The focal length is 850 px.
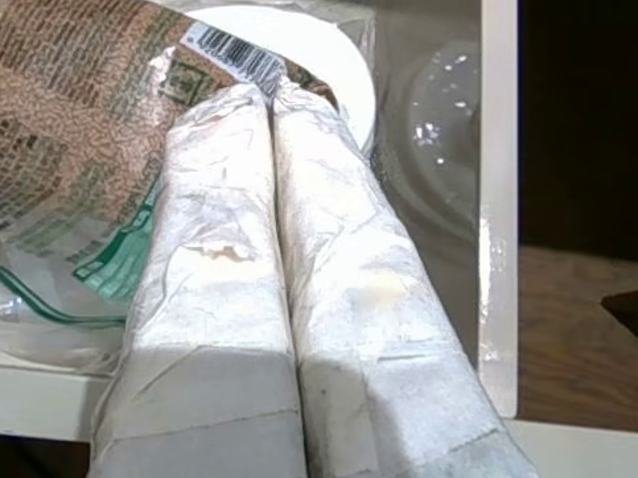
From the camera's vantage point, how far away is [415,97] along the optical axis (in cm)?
34.2

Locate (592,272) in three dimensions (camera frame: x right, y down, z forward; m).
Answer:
(0.268, 0.031, 0.914)

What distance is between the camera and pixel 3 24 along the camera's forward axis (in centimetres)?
25.9

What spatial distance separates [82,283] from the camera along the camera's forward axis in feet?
0.766

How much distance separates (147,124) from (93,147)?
18 millimetres

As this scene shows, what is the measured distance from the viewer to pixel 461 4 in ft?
1.018

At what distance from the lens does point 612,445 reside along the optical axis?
0.725 feet

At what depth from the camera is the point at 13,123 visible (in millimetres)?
257

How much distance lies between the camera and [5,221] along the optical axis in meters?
0.240

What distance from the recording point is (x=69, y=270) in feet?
0.768

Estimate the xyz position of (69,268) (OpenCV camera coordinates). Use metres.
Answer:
(-0.070, 0.009, 0.235)

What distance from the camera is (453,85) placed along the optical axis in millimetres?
312

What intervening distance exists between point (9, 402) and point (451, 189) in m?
0.173

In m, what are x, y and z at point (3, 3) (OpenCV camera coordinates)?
(-0.101, -0.075, 0.261)
